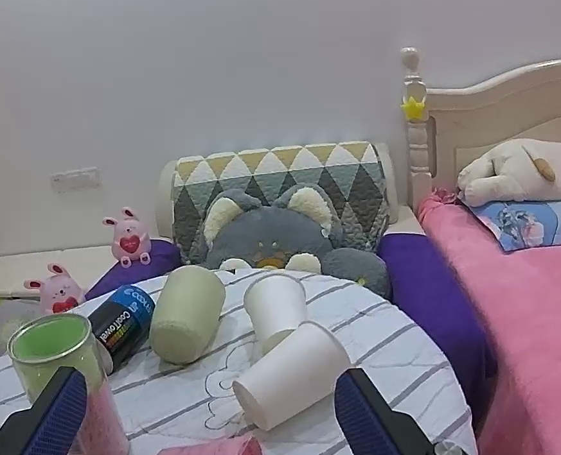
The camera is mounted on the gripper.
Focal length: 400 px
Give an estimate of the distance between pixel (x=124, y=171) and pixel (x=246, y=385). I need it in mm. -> 1262
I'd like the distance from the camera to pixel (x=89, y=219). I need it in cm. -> 146.5
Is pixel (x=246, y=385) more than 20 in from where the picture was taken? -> No.
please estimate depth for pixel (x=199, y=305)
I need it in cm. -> 41.8
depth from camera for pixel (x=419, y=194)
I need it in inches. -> 49.6
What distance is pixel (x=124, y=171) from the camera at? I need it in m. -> 1.380
